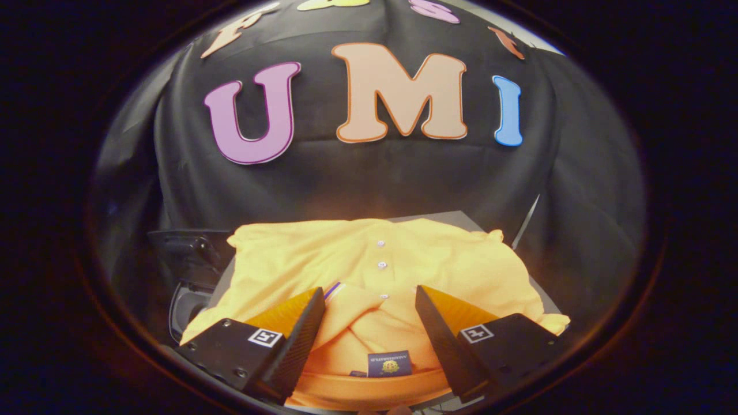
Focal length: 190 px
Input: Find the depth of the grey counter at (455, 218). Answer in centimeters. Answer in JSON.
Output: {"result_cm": 32.4}
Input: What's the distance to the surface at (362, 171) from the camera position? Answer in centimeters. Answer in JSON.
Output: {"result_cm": 45.8}
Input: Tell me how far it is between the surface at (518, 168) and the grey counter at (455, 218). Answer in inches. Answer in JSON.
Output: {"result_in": 18.1}
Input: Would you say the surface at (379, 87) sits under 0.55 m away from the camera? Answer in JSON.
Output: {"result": true}
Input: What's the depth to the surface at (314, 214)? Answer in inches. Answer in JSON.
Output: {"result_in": 20.5}
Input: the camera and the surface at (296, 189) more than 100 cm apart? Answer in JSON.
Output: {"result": false}
